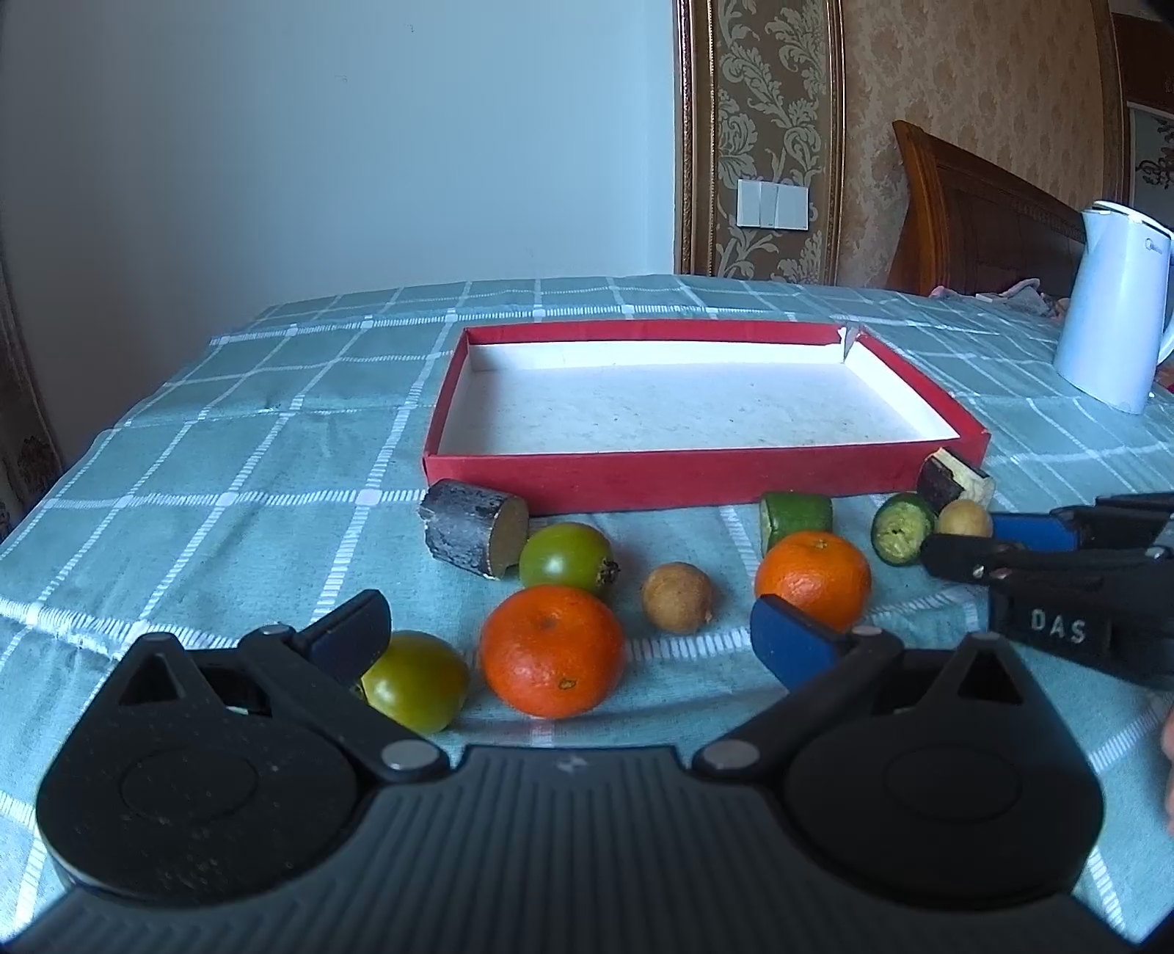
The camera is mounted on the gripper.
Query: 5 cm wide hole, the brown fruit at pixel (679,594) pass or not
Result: Yep.
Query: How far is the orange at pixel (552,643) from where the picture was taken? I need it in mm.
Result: Approximately 154 mm.
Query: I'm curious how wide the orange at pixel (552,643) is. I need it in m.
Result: Approximately 0.04 m.
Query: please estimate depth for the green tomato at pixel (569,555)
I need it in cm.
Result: Approximately 19 cm.
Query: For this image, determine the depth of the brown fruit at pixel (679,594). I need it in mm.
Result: Approximately 182 mm.
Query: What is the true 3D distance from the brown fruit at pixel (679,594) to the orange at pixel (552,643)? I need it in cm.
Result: Approximately 5 cm.
